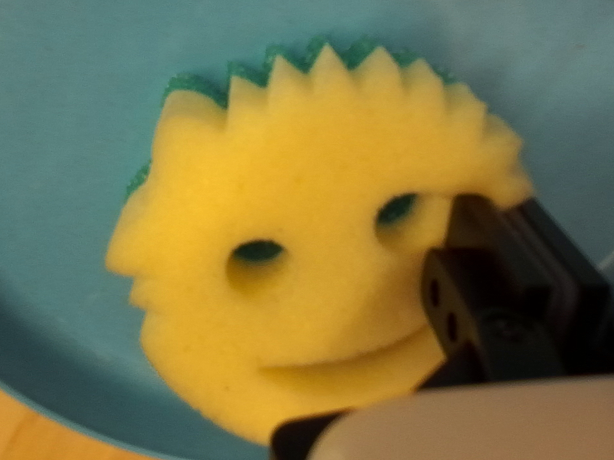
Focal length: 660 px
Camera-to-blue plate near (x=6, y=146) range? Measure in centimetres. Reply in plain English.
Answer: Looks like 16.5 centimetres.
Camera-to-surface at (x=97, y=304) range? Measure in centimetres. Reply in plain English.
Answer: Looks like 19.2 centimetres.
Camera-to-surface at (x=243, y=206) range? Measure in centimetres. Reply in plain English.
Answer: Looks like 14.5 centimetres.
